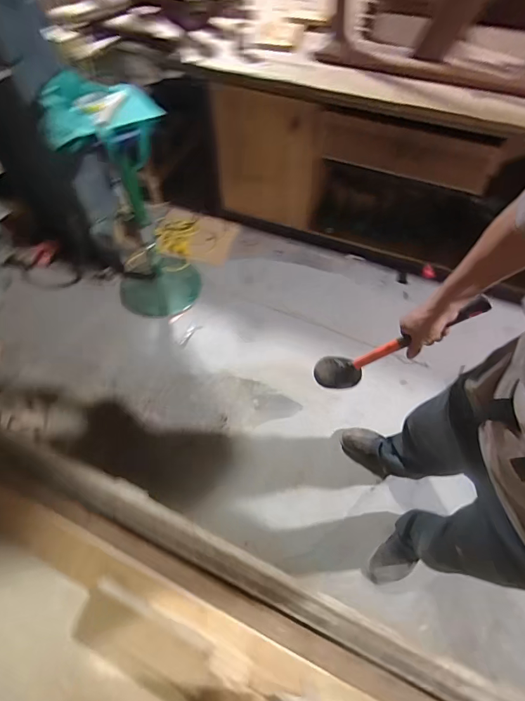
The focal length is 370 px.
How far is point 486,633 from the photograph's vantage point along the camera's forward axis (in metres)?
1.114

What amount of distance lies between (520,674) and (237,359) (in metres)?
1.351

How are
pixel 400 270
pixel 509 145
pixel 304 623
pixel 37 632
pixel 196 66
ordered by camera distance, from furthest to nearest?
1. pixel 400 270
2. pixel 196 66
3. pixel 509 145
4. pixel 304 623
5. pixel 37 632

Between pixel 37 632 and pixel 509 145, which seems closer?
pixel 37 632

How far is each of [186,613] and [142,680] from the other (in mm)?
160

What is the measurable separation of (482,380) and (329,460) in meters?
0.863

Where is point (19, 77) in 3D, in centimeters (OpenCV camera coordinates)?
(-84.9, -95.3, 130.2)

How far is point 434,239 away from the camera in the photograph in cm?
177.6

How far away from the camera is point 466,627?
1.111 m

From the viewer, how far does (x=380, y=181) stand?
1.748 m

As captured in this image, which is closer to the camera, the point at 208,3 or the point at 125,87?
the point at 125,87

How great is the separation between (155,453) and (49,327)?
85.8 cm

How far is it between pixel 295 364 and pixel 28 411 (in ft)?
3.635

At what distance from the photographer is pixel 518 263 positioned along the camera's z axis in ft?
1.784

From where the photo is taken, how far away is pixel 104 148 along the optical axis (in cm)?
119.6

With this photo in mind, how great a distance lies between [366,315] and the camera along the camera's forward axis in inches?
72.36

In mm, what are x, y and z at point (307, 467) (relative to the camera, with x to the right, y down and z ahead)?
(167, 430, 1372)

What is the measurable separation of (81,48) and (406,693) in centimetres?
226.6

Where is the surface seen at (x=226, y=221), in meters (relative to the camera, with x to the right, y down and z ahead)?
(-0.213, -0.766, 2.213)

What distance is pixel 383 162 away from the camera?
1.462 m

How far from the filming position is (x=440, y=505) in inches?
48.94

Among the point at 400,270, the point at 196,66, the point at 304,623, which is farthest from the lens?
the point at 400,270

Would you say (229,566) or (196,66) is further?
(196,66)
